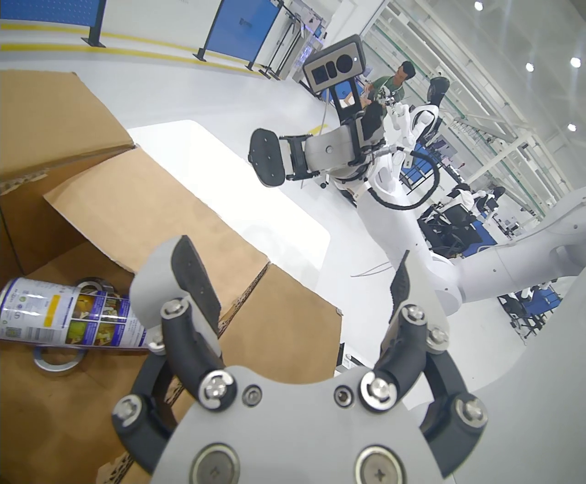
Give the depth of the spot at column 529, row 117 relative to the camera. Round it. Approx. 4.41 m
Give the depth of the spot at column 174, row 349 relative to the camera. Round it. Approx. 0.07 m
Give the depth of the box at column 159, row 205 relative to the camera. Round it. Approx. 0.26 m
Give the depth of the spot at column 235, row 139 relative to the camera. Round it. Approx. 2.15 m
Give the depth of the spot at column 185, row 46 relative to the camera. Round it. Approx. 2.38 m
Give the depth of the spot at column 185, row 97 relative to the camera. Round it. Approx. 2.02 m
